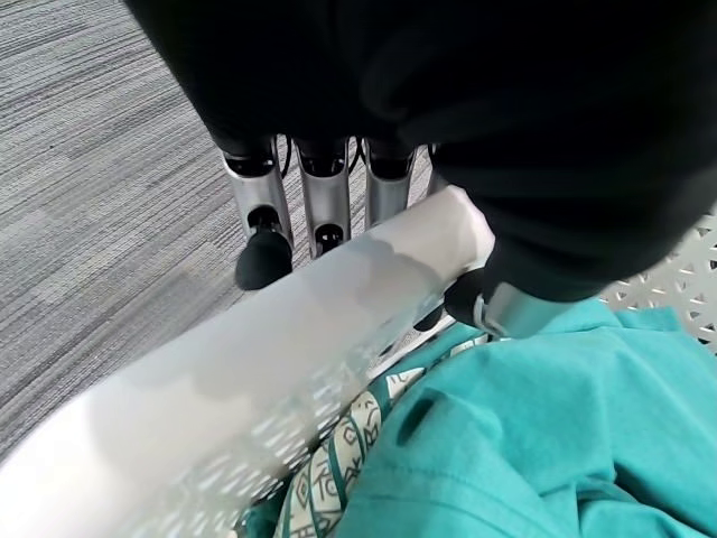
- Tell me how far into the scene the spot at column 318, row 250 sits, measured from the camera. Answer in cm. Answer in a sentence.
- The spot at column 318, row 250 is at a depth of 14.7 centimeters.
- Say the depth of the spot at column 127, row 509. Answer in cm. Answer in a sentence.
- The spot at column 127, row 509 sits 6.3 centimeters from the camera.
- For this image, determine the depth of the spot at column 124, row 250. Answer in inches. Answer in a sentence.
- The distance between the lens and the spot at column 124, row 250 is 23.5 inches.
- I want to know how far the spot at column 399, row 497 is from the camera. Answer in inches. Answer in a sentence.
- From the lens, the spot at column 399, row 497 is about 4.2 inches away.
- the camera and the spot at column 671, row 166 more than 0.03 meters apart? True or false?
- true
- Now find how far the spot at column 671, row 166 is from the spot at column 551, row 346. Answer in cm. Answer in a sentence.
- The 3D distance between the spot at column 551, row 346 and the spot at column 671, row 166 comes to 10.2 centimeters.
